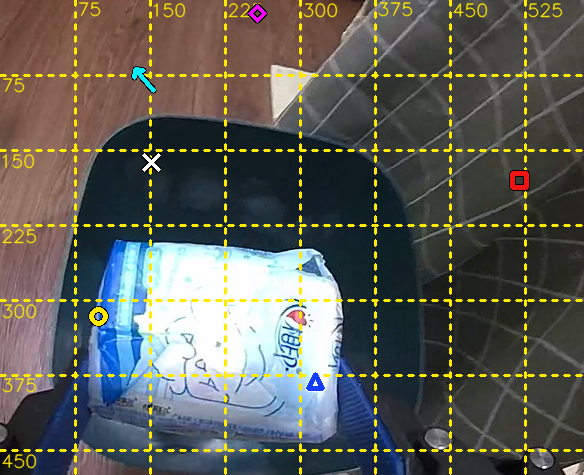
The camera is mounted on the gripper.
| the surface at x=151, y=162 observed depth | 0.282 m |
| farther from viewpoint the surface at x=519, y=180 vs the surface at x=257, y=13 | the surface at x=257, y=13 |
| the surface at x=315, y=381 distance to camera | 0.104 m |
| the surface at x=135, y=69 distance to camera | 0.623 m |
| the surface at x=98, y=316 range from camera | 0.099 m |
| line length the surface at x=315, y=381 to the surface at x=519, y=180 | 0.156 m |
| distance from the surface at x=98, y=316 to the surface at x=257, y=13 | 0.866 m |
